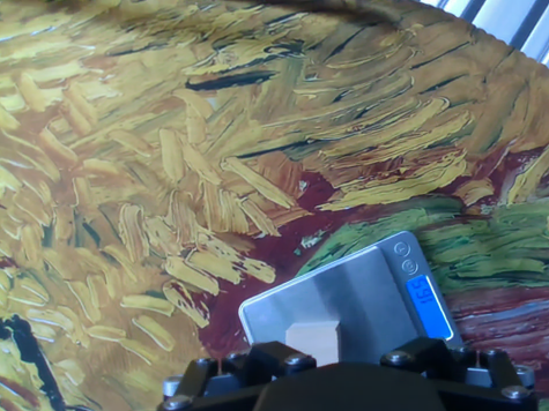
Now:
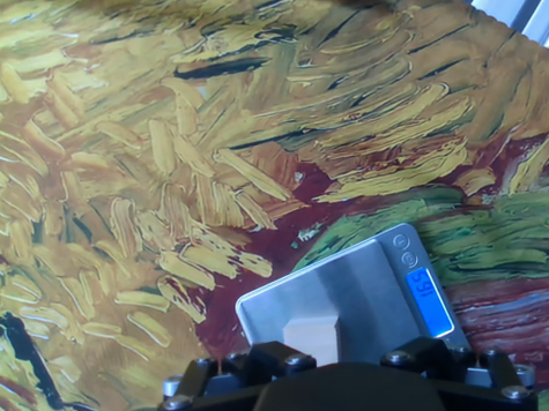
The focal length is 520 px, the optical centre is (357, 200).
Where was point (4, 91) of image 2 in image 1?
[21, 100]
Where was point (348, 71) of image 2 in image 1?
[352, 84]
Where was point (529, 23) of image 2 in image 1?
[528, 41]
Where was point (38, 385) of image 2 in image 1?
[42, 387]
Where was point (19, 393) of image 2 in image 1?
[22, 395]
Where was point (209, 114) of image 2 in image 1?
[218, 124]
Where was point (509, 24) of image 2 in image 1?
[507, 42]
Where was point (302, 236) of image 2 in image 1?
[305, 243]
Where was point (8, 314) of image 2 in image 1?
[16, 317]
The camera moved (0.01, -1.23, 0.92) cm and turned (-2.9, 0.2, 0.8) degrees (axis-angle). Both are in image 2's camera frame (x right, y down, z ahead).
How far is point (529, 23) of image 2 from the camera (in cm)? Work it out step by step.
Match in image 1: (528, 41)
Lens distortion: small
Corrected for the turn = (528, 41) rotated by (2.9, -0.2, -0.8) degrees = (526, 10)
Shift in y = 10 − 23 = -13 px
Pixels from centre = 10 − 200 = -190 px
Depth = (focal length × move down − pixels from centre × move ahead) ÷ shift = (520 × (-1.23) − (-190) × 0.92) ÷ (-13) = (-639.6 − (-174.8)) ÷ (-13) = -464.8 ÷ (-13) = 35.8 cm
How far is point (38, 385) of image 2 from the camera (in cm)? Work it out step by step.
Match in image 1: (42, 387)
Lens distortion: small
Corrected for the turn = (42, 387) rotated by (2.9, -0.2, -0.8) degrees = (47, 362)
Shift in y = 362 − 385 = -23 px
Pixels from centre = 362 − 200 = 162 px
Depth = (focal length × move down − pixels from centre × move ahead) ÷ shift = (520 × (-1.23) − 162 × 0.92) ÷ (-23) = (-639.6 − 149.04) ÷ (-23) = -788.64 ÷ (-23) = 34.3 cm
